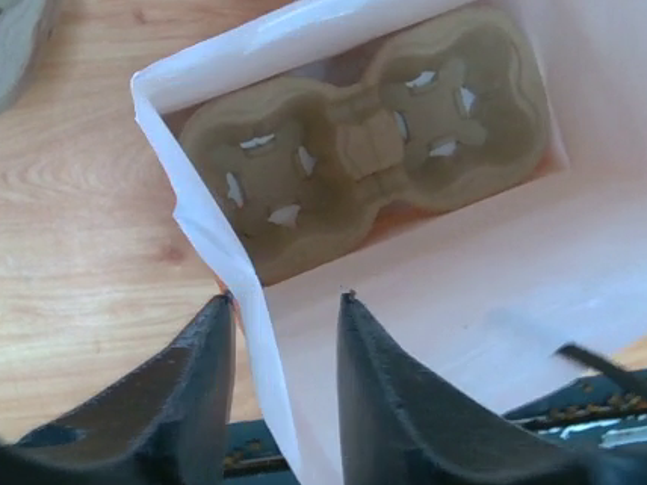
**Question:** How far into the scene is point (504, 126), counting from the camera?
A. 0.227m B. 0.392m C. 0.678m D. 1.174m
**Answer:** B

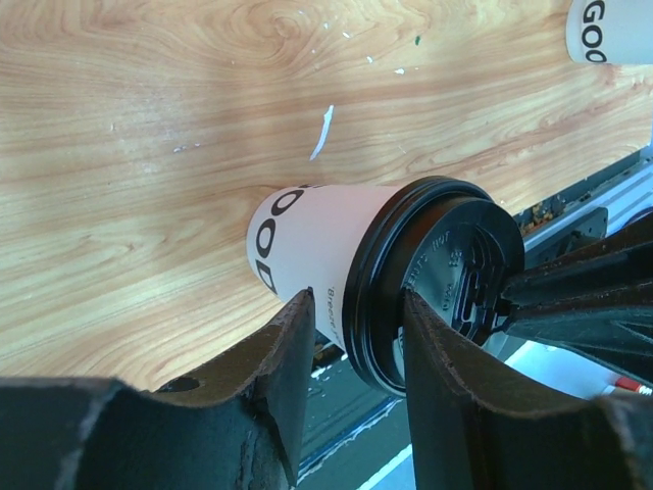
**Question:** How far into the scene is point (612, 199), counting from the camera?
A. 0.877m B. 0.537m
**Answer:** B

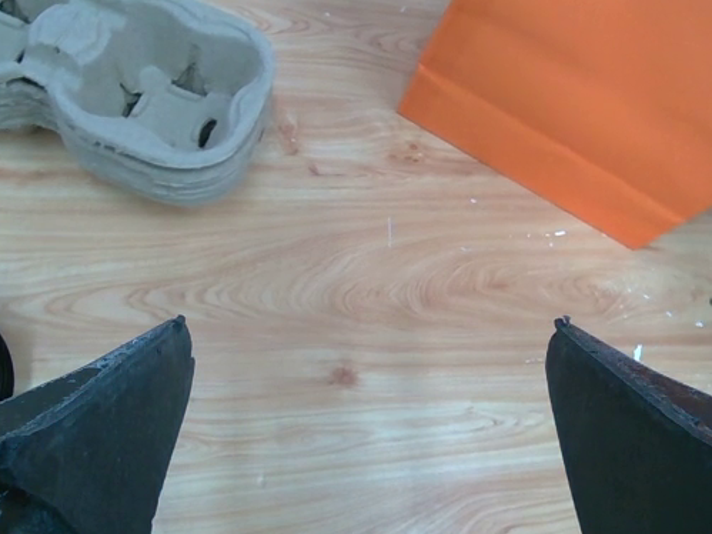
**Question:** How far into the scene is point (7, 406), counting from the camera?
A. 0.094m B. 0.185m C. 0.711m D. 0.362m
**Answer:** A

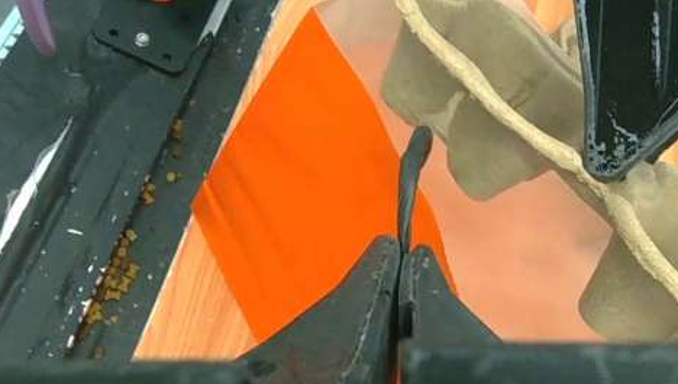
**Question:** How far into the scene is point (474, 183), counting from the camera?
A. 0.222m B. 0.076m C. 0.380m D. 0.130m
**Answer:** A

